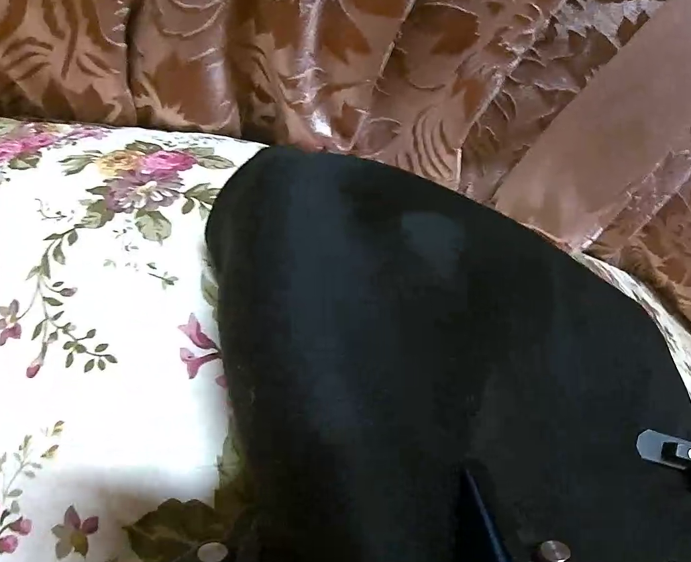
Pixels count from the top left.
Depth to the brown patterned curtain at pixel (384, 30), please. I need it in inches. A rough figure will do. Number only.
10
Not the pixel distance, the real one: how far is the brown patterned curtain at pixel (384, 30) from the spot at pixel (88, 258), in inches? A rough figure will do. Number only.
9
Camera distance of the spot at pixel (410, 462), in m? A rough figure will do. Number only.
0.10
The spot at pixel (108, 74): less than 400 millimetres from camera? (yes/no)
Yes
